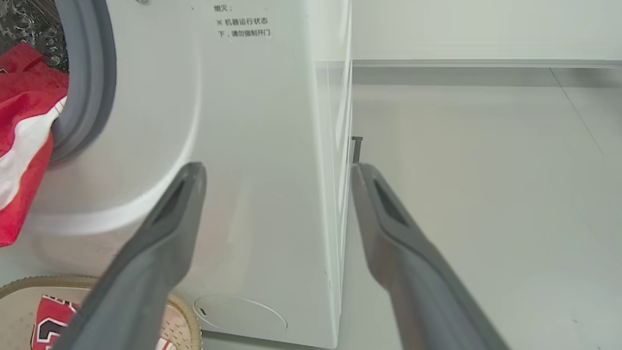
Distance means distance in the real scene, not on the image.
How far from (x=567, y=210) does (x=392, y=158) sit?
0.913ft

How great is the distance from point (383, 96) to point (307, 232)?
648 millimetres

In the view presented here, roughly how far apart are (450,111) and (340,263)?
0.50 meters

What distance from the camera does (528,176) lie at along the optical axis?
68.4cm

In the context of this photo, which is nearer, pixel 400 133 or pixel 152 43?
pixel 152 43

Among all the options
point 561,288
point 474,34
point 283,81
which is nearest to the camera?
point 283,81

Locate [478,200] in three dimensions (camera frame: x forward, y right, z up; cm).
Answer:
(65.4, 27.1, -3.9)

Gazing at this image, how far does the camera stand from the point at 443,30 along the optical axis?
30.55 inches

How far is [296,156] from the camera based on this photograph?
0.808 feet

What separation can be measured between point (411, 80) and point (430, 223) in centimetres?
43.1

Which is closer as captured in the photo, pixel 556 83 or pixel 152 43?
pixel 152 43

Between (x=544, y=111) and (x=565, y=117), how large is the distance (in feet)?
0.12

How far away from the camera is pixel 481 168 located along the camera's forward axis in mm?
703

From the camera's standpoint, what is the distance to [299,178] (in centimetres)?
26.0

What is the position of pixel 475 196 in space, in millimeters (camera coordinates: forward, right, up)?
(659, 268, -33)

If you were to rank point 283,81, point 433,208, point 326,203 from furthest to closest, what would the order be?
point 433,208, point 326,203, point 283,81

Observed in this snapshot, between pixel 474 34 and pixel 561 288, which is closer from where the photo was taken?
pixel 561 288

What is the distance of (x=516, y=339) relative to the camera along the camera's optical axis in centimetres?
49.5

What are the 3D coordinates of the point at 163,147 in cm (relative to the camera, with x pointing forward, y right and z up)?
(27.0, -11.1, 2.0)

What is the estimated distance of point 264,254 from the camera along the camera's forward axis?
1.090 feet

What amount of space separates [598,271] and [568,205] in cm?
11.8

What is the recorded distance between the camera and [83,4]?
0.19 metres

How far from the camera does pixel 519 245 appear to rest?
59.0 centimetres
